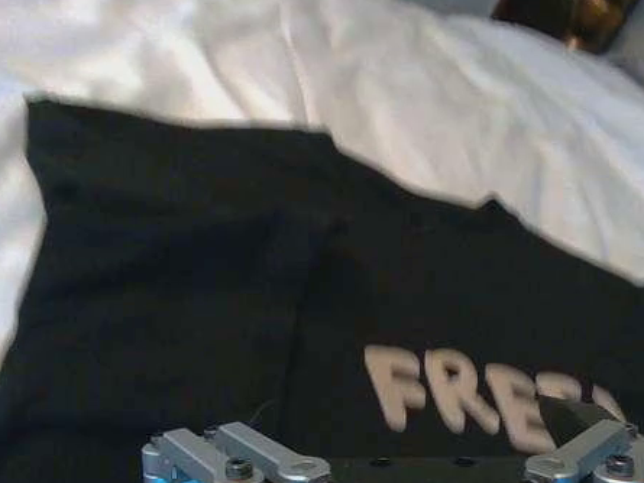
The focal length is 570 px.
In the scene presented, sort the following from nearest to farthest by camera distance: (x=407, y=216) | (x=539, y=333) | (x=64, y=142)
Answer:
(x=64, y=142), (x=539, y=333), (x=407, y=216)

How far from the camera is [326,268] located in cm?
32.5

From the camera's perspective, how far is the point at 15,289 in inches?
9.56

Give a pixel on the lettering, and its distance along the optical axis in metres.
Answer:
[514,411], 0.296 metres

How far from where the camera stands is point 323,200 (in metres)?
0.38

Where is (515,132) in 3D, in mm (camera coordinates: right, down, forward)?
(267, -150, 772)

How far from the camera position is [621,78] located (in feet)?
4.30

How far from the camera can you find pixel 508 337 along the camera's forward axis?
35.1 centimetres

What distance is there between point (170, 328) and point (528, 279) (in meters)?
0.29

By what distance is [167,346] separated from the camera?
237mm

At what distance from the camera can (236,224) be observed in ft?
1.00

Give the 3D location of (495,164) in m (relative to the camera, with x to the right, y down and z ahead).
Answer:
(0.193, -0.086, 0.624)

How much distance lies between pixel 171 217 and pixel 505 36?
4.401ft

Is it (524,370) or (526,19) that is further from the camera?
(526,19)

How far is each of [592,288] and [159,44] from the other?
1.362ft

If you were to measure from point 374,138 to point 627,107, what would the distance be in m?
0.71

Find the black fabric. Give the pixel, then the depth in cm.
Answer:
(206, 287), 27.1 cm

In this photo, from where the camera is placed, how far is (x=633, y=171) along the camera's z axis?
2.956ft

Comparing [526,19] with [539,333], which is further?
[526,19]
